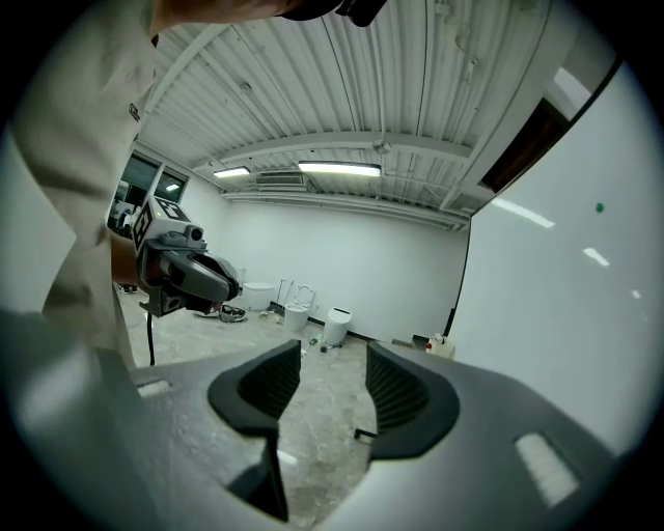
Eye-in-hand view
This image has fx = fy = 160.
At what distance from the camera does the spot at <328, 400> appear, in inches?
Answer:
Approximately 46.5 inches.
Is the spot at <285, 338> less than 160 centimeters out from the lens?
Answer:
no
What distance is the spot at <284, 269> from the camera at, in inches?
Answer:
About 137.1 inches from the camera.
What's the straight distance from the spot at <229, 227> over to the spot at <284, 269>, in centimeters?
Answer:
The distance is about 250.6 centimeters.
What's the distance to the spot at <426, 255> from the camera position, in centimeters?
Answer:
Its depth is about 270.2 centimeters.
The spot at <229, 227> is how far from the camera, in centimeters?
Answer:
Approximately 421.4 centimeters.
